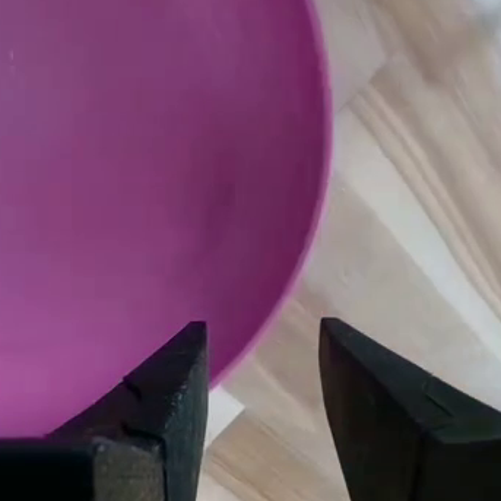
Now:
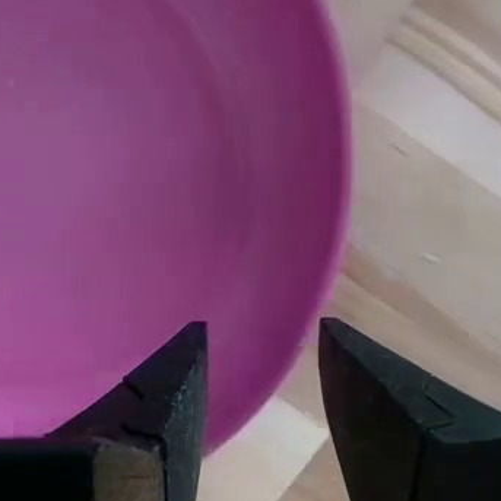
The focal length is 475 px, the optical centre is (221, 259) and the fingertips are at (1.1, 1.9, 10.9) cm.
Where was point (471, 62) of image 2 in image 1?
[398, 135]
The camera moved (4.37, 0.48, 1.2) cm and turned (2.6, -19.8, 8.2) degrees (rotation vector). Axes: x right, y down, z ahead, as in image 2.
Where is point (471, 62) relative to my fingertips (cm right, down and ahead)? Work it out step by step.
In image 1: (398, 135)
Lens distortion: small
With the camera's turn undone = (398, 135) rotated by (-2.6, 19.8, -8.2) degrees = (593, 92)
Parallax in x = 593 − 471 = 122 px
Pixels from centre = 593 − 221 = 372 px
Depth = (focal length × move right − pixels from centre × move ahead) / parallax = (475 × 4.37 − 372 × 1.2) / 122 = (2075.75 − 446.4) / 122 = 1629.35 / 122 = 13.4 cm
Right of the camera = (x − centre x) × depth / focal length = (471 − 221) × 13.4 / 475 = 7.1 cm
Down from the camera = (y − centre y) × depth / focal length = (62 − 259) × 13.4 / 475 = -5.6 cm
From the fingertips = (right, down, depth) − fingertips = (7.1, -5.6, 13.4) − (1.1, 1.9, 10.9) = (6.0, -7.5, 2.5) cm
Between the fingers? no
